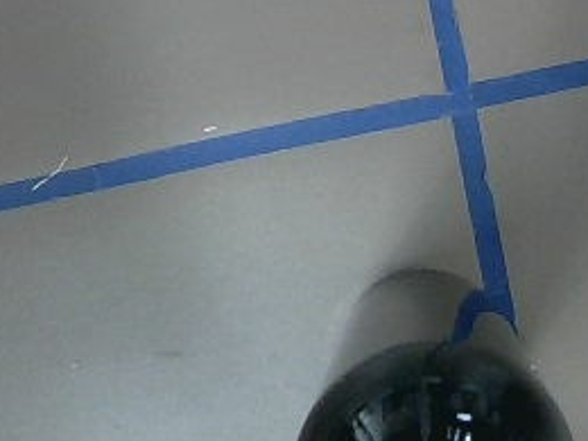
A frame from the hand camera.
Camera distance of the spot at (333, 111) in meters? Format: JSON
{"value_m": 0.40}
Which is nearer in depth, the spot at (462, 369) or the spot at (265, 292)? Format: JSON
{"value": "spot at (462, 369)"}
Give the 3D distance separating the spot at (369, 35) and the spot at (462, 369). Report lengths in meters. Format: JSON
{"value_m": 0.17}
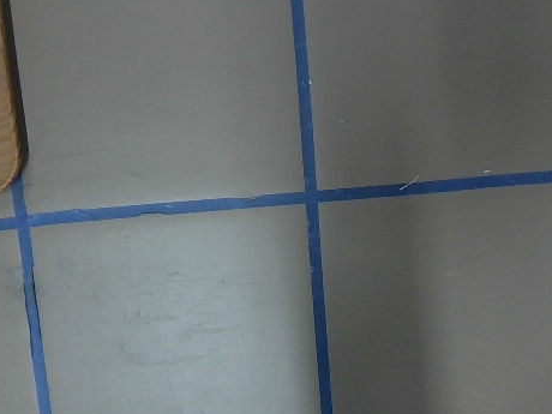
Camera distance of the spot at (69, 256) in meters? Format: JSON
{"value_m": 0.46}
Give the 3D distance separating the spot at (184, 107) and the spot at (531, 153). Report lengths in meters. Format: JSON
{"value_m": 0.28}
